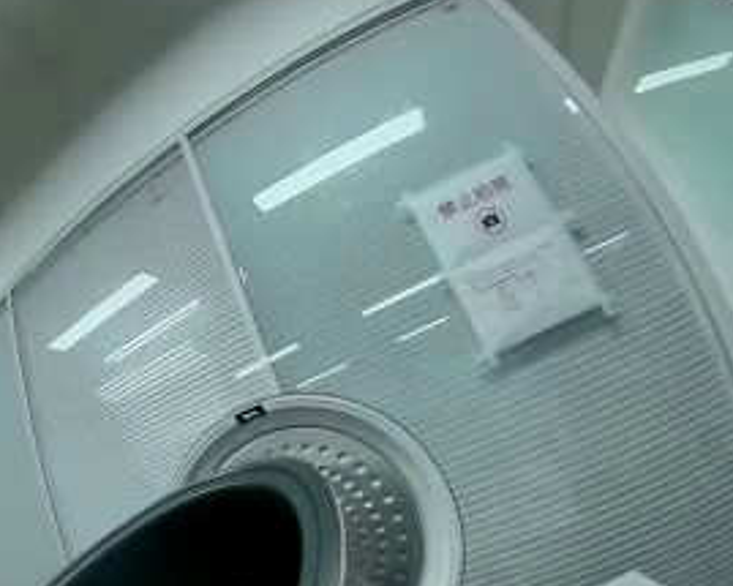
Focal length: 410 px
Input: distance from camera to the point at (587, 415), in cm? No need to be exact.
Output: About 90 centimetres.
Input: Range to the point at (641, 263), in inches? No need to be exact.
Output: About 38 inches.
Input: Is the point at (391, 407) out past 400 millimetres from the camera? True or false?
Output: True.
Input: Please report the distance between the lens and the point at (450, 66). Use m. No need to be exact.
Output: About 1.23 metres.
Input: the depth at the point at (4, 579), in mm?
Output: About 1112 millimetres.
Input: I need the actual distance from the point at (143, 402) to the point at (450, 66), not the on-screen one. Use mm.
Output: About 1403 millimetres.
